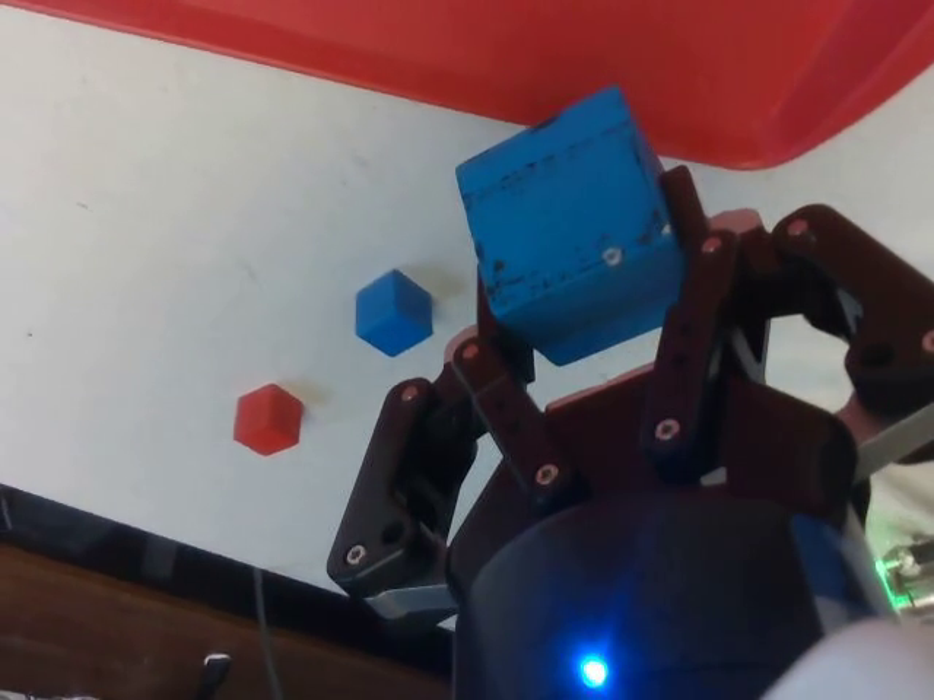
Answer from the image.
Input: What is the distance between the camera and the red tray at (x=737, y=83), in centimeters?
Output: Roughly 37.1 centimeters.
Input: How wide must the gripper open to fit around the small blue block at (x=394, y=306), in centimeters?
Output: Roughly 4.4 centimeters.
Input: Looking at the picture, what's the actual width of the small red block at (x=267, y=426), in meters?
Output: Roughly 0.037 meters.
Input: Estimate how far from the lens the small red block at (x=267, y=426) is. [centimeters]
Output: Roughly 52.4 centimeters.
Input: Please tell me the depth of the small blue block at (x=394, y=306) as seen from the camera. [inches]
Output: Roughly 17.5 inches.
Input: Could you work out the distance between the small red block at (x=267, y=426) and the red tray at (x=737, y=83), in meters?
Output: Roughly 0.316 meters.
